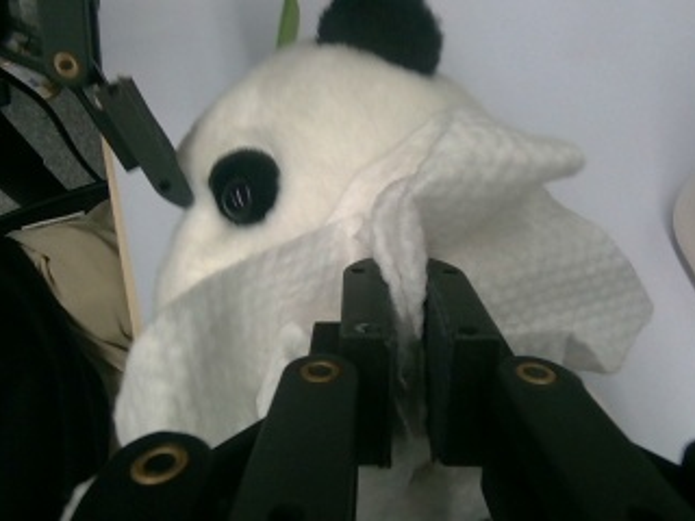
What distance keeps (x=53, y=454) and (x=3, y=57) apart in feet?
0.930

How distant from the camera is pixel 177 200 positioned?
5.19 inches

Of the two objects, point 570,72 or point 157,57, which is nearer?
point 570,72

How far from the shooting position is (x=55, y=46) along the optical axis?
0.371 feet

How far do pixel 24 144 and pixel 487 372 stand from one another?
566 mm

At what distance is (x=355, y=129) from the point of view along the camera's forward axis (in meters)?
0.124

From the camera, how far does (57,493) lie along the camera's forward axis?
0.306 m

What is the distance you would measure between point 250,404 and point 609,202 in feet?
0.727

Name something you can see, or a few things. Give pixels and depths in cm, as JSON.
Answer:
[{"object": "white wipe", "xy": [457, 248], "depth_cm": 11.5}]

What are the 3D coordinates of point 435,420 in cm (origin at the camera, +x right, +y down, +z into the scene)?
(1.5, 2.7, 8.1)

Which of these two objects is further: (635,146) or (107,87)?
(635,146)

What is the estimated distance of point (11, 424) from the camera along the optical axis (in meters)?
0.295

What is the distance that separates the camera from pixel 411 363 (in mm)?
91

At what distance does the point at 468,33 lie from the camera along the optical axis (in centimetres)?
28.1

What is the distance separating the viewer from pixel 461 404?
0.074m

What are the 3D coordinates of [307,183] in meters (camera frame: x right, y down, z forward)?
(-0.009, -0.018, 0.112)

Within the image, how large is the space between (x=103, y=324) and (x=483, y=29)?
0.334 meters
